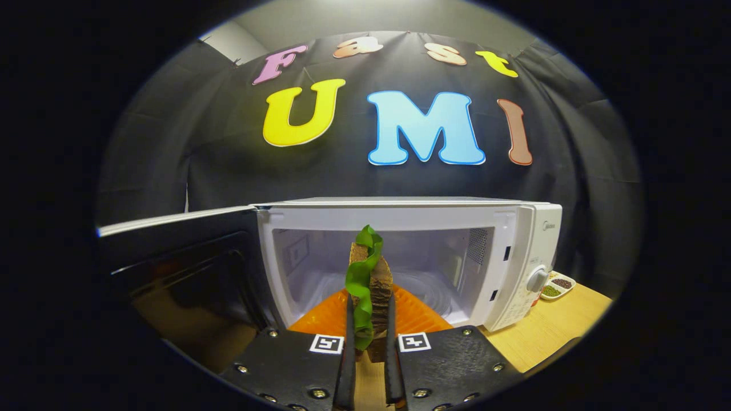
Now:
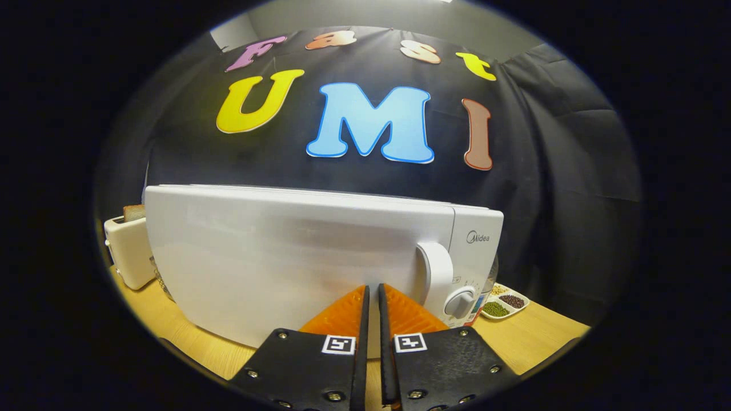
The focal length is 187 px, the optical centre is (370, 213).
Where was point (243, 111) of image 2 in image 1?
[292, 123]
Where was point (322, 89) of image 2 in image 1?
[369, 98]
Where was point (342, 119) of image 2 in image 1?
[398, 127]
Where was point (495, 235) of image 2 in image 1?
[557, 226]
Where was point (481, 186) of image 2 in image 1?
[525, 180]
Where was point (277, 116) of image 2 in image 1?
[331, 127]
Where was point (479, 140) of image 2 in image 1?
[518, 137]
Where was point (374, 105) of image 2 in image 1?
[424, 112]
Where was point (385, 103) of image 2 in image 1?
[433, 109]
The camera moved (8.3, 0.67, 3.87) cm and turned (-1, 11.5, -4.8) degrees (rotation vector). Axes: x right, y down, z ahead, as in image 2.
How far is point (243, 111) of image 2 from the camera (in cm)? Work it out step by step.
Match in image 1: (292, 123)
Lens distortion: too large to triangulate
Depth by eye ≈ 41.6 cm
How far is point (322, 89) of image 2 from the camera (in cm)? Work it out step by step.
Match in image 1: (369, 98)
Lens distortion: too large to triangulate
Depth by eye ≈ 45.1 cm
